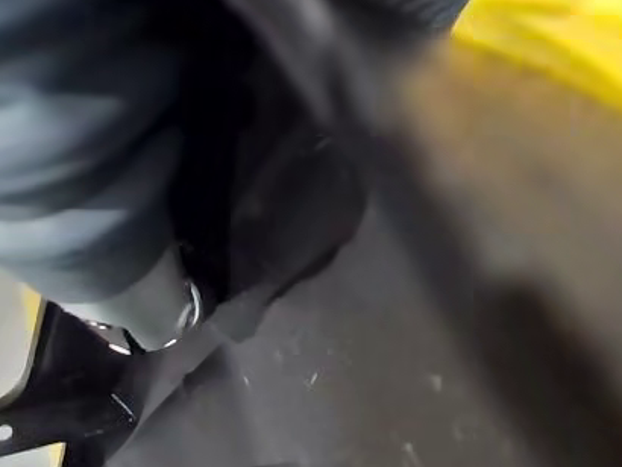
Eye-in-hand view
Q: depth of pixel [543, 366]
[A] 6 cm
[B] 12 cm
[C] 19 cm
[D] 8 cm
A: D
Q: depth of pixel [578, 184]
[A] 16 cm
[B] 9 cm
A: B
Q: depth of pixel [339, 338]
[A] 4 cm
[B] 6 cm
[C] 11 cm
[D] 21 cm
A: C
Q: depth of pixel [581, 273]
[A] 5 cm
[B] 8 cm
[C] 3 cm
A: B
